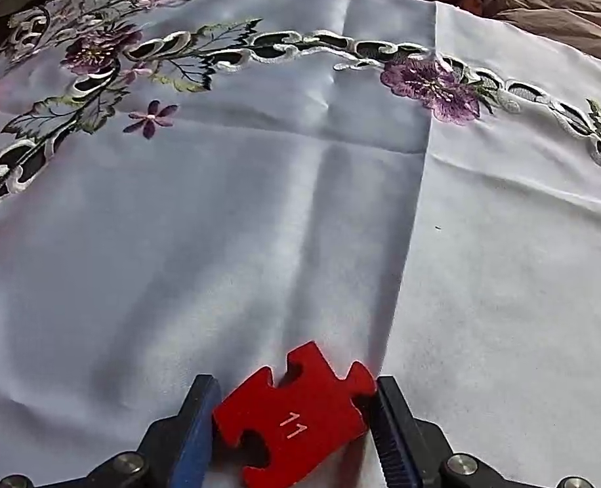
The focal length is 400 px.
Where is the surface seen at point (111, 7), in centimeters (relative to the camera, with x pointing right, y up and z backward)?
(-16.4, 21.4, -28.4)

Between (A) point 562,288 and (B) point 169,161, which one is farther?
(B) point 169,161

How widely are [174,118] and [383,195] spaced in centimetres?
11.0

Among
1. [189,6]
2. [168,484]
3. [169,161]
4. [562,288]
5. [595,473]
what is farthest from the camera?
[189,6]

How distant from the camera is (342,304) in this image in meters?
0.138

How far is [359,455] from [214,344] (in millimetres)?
59

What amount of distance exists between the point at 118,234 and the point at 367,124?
12.5 centimetres

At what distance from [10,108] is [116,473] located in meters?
0.261

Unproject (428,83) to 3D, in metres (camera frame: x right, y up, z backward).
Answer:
(0.073, 0.093, -0.211)

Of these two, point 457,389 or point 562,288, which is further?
point 562,288

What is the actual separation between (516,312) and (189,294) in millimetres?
123

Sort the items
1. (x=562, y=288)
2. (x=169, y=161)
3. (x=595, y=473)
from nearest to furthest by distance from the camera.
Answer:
(x=595, y=473)
(x=562, y=288)
(x=169, y=161)

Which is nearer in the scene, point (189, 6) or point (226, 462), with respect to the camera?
point (226, 462)

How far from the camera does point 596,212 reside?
16.6 centimetres

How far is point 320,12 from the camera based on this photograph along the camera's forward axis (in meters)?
0.258

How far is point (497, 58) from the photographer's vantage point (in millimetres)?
236

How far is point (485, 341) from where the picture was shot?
13.1 centimetres

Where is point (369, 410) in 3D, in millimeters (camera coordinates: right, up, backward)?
(21, -50, -112)

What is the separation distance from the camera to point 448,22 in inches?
10.15

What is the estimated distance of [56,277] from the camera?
0.142 meters

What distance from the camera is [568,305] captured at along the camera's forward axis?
13.8 centimetres

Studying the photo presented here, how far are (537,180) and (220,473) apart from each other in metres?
0.188

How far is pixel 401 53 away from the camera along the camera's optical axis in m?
0.229
